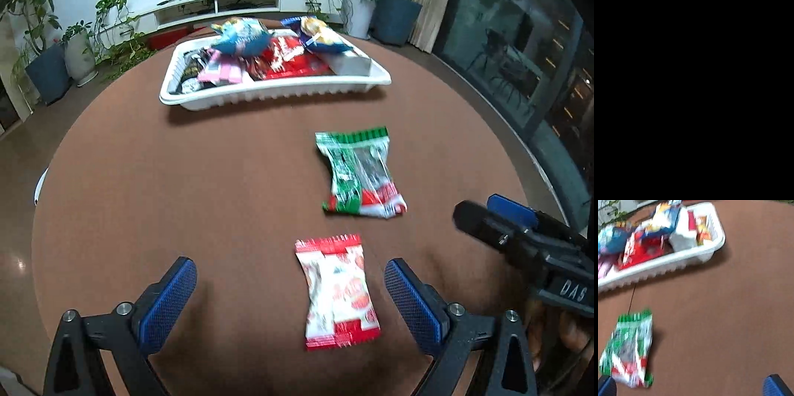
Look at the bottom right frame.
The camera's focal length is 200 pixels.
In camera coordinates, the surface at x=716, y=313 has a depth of 7.9 inches.
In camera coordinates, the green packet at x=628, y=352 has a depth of 7.1 inches.
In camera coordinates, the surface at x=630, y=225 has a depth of 12.7 inches.
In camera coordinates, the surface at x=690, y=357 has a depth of 6.8 inches.
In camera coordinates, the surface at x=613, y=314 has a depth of 10.0 inches.
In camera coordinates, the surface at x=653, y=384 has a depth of 6.4 inches.
